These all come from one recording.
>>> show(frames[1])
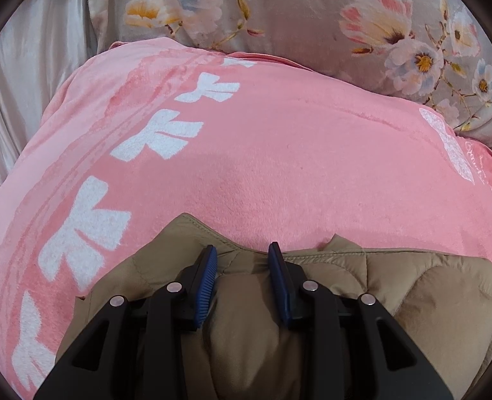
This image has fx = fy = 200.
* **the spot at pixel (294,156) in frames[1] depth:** 8.0 in.
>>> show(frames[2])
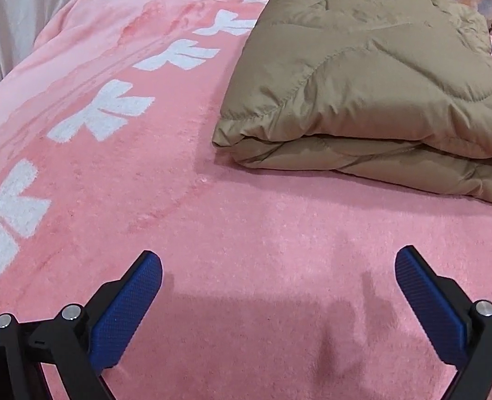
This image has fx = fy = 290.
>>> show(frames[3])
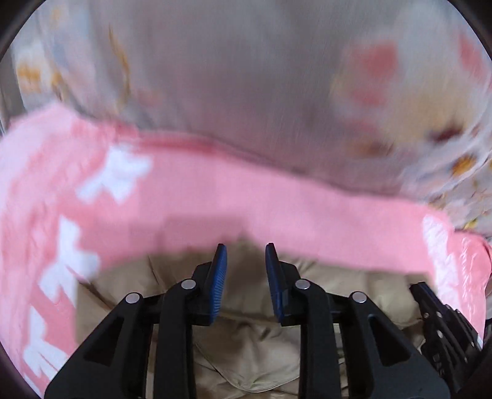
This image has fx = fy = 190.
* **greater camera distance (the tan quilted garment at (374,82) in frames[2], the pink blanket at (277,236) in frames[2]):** The pink blanket.
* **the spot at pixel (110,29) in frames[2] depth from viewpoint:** 16.4 in.
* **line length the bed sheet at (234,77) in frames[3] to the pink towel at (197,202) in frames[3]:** 5.3 in.
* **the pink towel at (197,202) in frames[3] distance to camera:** 8.1 in.
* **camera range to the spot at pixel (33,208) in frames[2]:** 6.8 in.
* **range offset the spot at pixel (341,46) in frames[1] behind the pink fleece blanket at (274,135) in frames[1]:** 3.4 in.
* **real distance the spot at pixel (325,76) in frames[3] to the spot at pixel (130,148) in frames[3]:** 10.1 in.
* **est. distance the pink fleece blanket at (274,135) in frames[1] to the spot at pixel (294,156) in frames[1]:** 1.6 in.
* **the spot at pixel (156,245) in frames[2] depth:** 6.2 in.
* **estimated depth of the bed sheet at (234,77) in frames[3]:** 5.0 in.
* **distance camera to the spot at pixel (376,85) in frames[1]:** 15.1 in.
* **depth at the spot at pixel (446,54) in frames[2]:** 5.0 in.
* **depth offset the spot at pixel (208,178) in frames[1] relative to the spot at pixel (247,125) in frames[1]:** -2.4 in.
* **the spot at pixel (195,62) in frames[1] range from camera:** 13.8 in.
